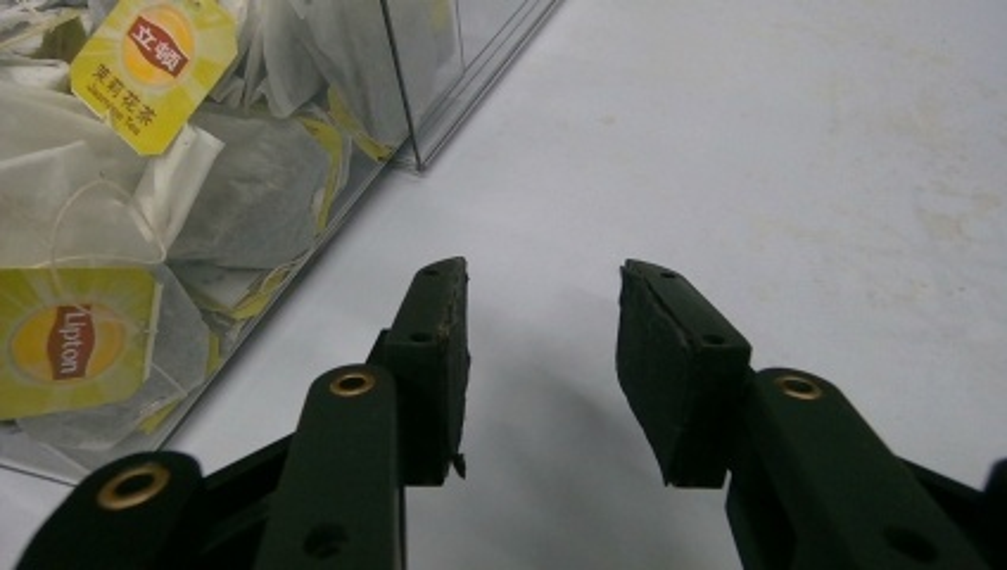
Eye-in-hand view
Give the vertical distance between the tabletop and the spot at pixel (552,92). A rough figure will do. 0 centimetres
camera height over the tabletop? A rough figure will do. 11 centimetres
